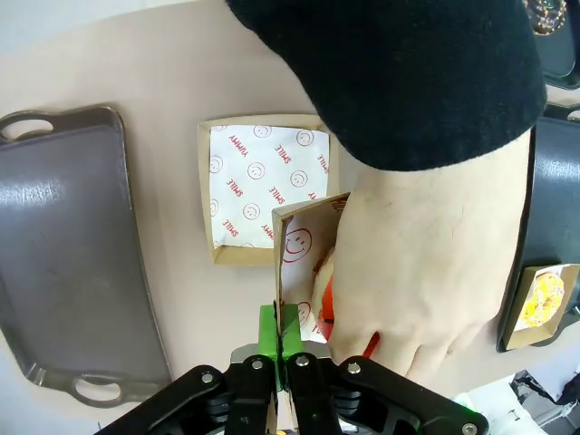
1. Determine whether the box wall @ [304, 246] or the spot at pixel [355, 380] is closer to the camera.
the spot at pixel [355, 380]
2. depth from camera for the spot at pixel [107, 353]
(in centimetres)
38.1 centimeters
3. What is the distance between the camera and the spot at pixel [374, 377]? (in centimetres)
9.0 centimeters
